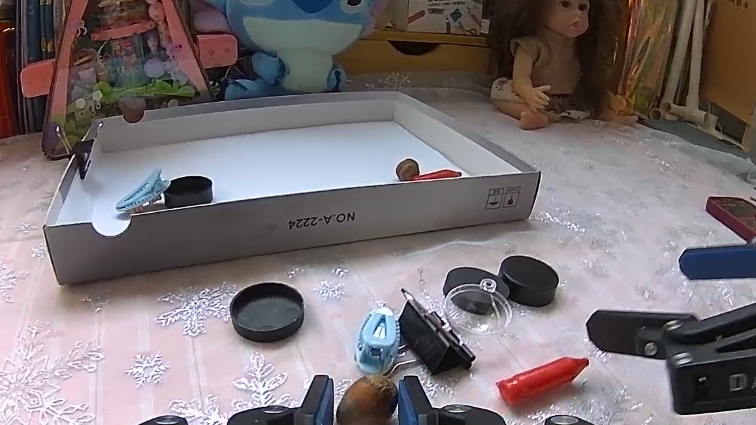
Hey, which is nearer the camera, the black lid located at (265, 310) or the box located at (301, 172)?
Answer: The black lid.
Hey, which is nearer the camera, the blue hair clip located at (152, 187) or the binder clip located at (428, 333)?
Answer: The binder clip.
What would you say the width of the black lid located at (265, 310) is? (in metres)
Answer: 0.033m.
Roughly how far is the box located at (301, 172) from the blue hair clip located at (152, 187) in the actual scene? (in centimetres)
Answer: 11.5cm.
